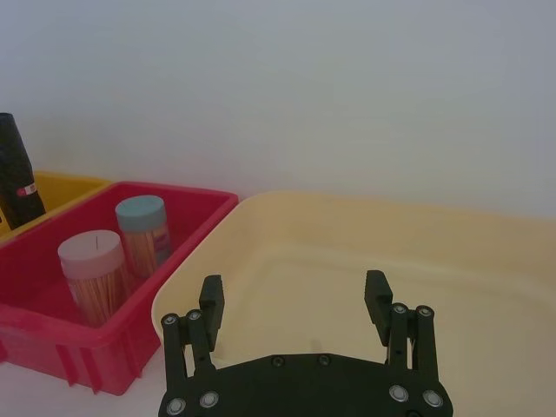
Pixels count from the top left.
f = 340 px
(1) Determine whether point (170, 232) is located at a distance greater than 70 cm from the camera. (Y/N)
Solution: N
